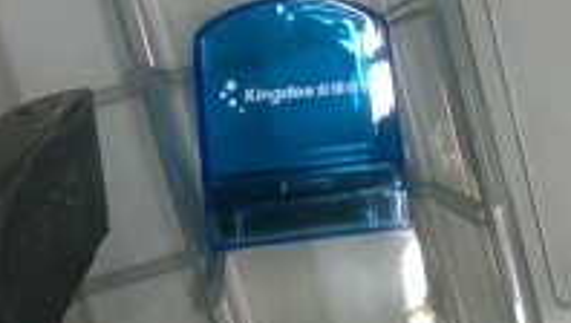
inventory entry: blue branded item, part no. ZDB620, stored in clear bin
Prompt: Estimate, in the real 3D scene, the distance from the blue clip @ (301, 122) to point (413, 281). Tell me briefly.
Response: Close to 6.3 centimetres.

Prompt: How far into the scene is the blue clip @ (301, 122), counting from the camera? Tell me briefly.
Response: 14.9 centimetres.

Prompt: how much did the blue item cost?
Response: i can't tell its price from the photo.

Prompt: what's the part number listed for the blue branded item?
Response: ZDB620

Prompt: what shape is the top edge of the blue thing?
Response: gently arched

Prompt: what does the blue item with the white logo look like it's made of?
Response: shiny see-through plastic

